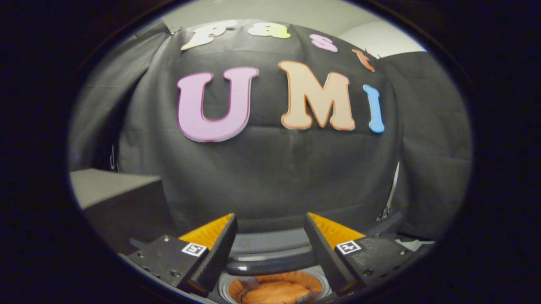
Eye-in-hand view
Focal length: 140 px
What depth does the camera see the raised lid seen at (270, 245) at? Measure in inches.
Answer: Approx. 10.6 in.
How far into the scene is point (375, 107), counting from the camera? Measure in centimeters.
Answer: Approx. 52.9 cm.
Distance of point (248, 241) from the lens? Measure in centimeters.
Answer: Approx. 28.0 cm.
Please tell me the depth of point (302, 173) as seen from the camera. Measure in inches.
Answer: Approx. 18.3 in.
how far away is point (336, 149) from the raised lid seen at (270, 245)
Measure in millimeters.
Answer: Approx. 421 mm.
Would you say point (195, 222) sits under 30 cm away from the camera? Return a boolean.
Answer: False
